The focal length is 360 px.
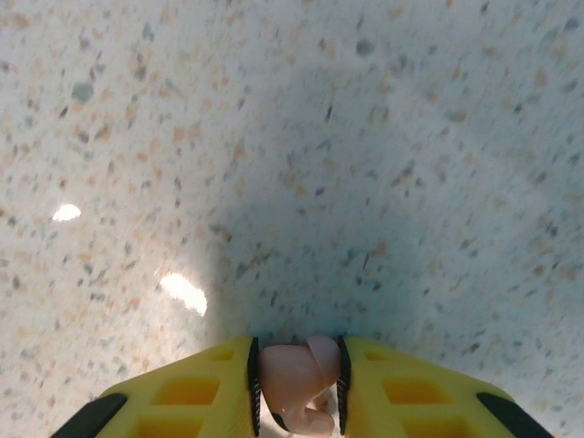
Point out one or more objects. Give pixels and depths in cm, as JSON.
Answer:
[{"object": "salmon earbud", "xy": [294, 376], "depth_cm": 8.3}]

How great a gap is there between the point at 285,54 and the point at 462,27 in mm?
36

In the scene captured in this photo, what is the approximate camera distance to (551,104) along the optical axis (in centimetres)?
7.4

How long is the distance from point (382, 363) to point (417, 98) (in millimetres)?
56

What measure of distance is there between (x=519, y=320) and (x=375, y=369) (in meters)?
0.044

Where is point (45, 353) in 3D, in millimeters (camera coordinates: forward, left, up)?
(100, 70, -37)

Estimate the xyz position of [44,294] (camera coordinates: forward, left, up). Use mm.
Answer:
(94, 67, -19)

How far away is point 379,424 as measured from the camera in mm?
54

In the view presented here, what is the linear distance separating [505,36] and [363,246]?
5.3cm

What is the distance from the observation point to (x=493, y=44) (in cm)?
7.2

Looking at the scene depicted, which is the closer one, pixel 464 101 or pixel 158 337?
pixel 464 101

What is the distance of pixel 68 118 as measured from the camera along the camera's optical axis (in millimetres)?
81

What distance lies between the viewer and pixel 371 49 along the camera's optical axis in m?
0.074

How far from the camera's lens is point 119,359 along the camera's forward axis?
9.9 centimetres

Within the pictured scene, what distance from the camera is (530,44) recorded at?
72mm

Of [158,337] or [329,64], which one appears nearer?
[329,64]

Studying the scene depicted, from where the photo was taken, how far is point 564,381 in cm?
9.2
